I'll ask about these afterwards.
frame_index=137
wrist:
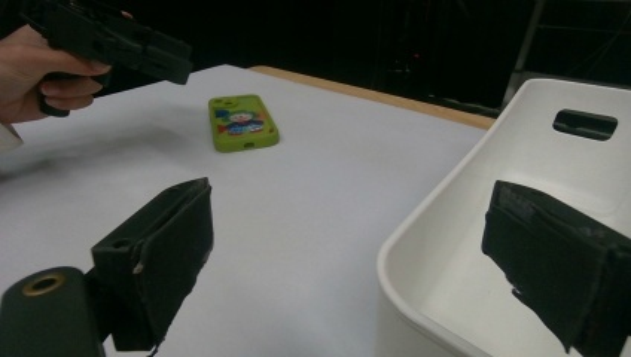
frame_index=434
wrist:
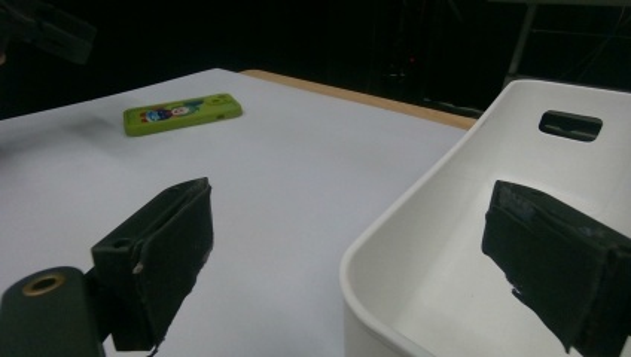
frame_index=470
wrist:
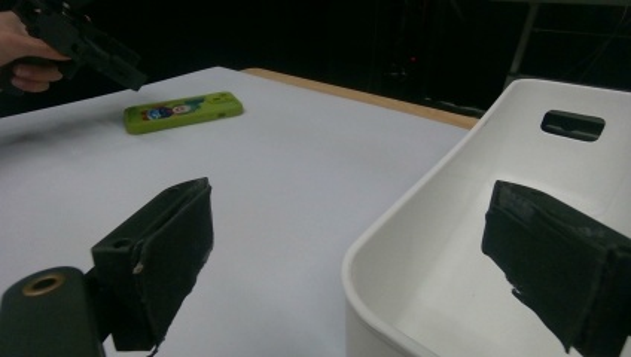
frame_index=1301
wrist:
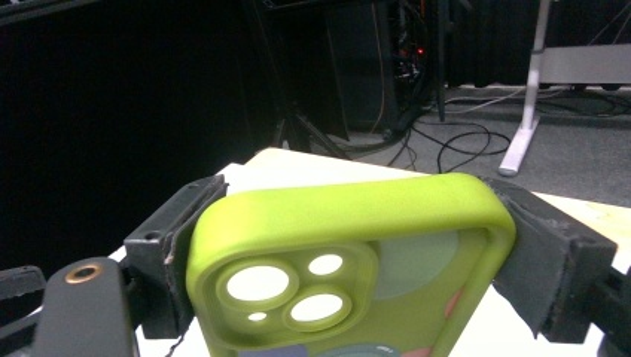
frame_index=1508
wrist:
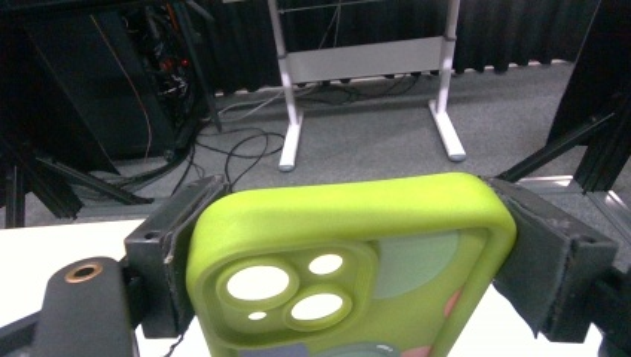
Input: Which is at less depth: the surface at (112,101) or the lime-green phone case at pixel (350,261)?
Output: lime-green phone case at pixel (350,261)
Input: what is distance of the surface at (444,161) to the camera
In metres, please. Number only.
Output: 1.424
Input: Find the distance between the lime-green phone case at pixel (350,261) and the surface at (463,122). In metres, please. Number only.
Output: 1.746
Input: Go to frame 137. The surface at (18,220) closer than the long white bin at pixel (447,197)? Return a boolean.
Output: False
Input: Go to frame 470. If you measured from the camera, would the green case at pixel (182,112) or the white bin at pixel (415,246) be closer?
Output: white bin
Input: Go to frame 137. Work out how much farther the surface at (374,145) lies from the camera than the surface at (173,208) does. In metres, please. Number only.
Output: 0.301
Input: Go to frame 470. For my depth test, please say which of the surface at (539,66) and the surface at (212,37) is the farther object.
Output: surface at (539,66)
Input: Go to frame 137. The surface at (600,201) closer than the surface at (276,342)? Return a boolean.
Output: False
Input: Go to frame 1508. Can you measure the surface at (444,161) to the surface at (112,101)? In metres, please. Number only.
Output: 1.406
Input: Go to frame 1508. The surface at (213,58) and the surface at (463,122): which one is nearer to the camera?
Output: surface at (463,122)
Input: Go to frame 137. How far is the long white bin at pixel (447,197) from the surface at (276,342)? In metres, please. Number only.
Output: 0.122
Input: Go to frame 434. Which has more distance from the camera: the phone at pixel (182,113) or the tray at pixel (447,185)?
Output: phone
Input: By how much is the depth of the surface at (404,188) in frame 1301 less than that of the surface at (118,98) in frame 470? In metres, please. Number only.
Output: 0.441
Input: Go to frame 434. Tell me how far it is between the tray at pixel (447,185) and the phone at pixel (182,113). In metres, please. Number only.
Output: 0.374
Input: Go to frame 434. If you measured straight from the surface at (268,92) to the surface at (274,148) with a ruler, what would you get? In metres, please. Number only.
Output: 0.199
